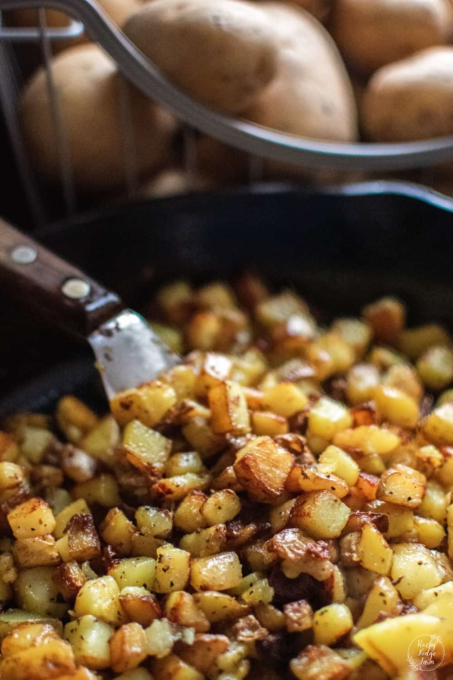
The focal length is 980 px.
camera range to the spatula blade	33.1cm
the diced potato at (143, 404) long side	2.1cm
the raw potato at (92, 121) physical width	6.2cm
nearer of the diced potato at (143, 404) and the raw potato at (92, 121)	the diced potato
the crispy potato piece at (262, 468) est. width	1.7cm
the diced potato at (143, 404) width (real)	1.3cm
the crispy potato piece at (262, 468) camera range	29.0cm
